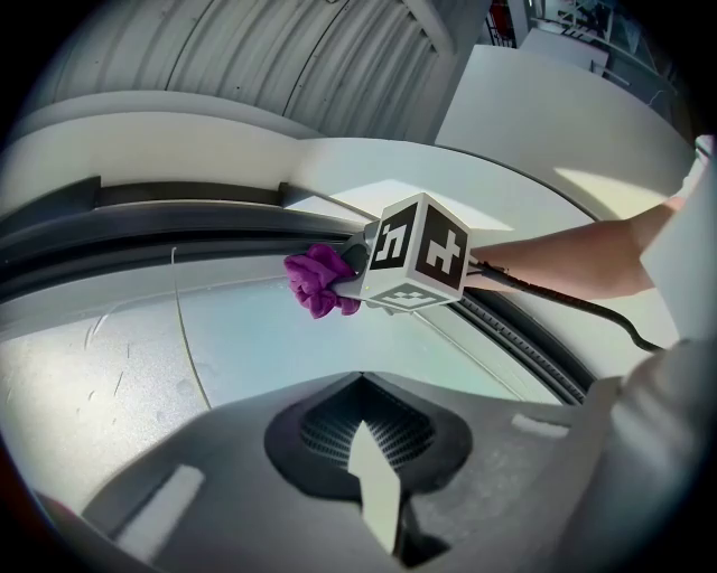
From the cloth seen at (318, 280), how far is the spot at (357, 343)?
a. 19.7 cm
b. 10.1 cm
b. 10.1 cm
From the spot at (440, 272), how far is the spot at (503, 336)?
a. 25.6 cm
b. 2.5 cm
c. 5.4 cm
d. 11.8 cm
a. 25.6 cm
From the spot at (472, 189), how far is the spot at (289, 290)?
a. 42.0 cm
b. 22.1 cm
a. 42.0 cm
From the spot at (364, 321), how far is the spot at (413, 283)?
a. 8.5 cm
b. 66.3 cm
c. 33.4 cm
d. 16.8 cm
d. 16.8 cm
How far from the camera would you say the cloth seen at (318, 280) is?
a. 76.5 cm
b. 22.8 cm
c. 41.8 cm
b. 22.8 cm
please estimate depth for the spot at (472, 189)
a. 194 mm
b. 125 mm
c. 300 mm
c. 300 mm
